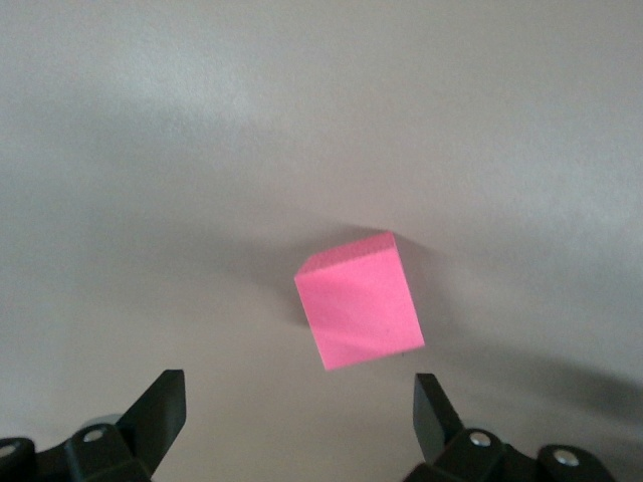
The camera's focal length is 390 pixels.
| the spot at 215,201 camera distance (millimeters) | 281 |
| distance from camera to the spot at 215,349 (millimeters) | 302 |
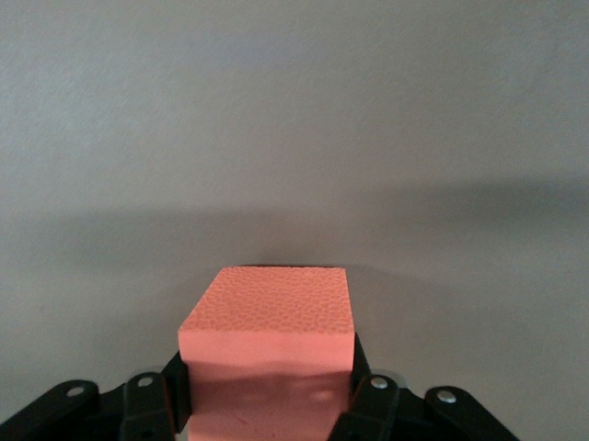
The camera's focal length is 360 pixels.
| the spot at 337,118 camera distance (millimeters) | 169 |
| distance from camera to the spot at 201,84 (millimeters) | 168 |
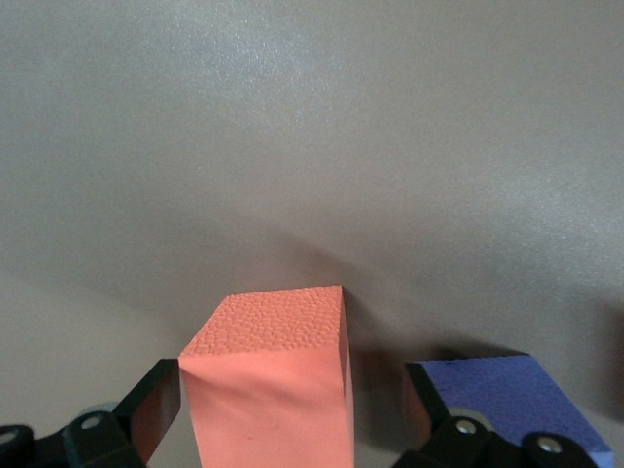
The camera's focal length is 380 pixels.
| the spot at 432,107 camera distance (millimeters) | 167 |
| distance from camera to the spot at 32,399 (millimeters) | 221 |
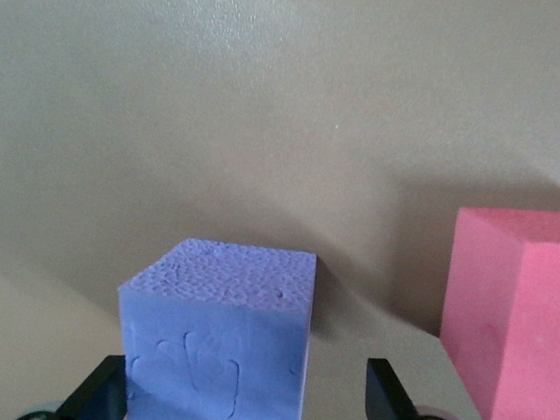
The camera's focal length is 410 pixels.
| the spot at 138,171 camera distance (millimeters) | 181 |
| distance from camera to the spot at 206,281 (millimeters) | 135 |
